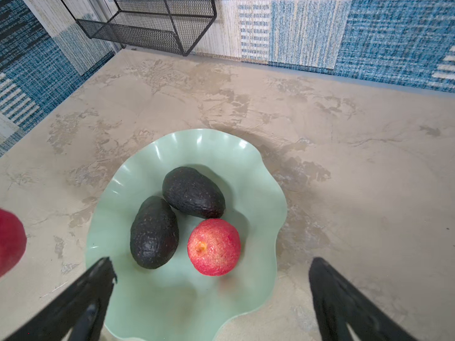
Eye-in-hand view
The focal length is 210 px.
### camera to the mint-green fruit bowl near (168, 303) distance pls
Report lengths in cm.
The camera is 21.9 centimetres from the mint-green fruit bowl near (168, 303).

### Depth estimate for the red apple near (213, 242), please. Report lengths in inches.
Roughly 8.5 inches.

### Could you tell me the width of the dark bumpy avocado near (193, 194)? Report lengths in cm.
Just about 5.1 centimetres.

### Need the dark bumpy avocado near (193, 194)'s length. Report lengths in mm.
It measures roughly 89 millimetres.

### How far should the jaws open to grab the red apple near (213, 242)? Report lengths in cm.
Best guess: 5.8 centimetres.

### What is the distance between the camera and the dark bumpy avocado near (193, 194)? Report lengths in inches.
I'd say 10.2 inches.

